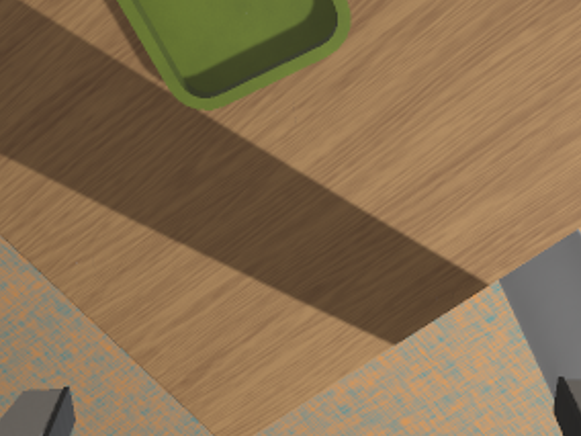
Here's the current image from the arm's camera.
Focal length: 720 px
Pixel column 492, row 355 lies at roughly one thousand four hundred two millimetres from the camera.
Measured from the camera, pixel column 88, row 314 is four hundred eighty-eight millimetres away.
The scene depth at pixel column 109, row 37 is four hundred four millimetres.
The camera sees pixel column 95, row 5 at a depth of three hundred ninety-six millimetres.
Pixel column 262, row 93 has a depth from the camera of four hundred seventeen millimetres.
The distance from the camera to pixel column 91, row 52 is four hundred eight millimetres.
Looking through the camera, pixel column 496, row 402 is about one thousand four hundred fifty-two millimetres away.
The direct distance between pixel column 492, row 355 and pixel column 109, row 37 works out to one thousand one hundred sixty-seven millimetres.
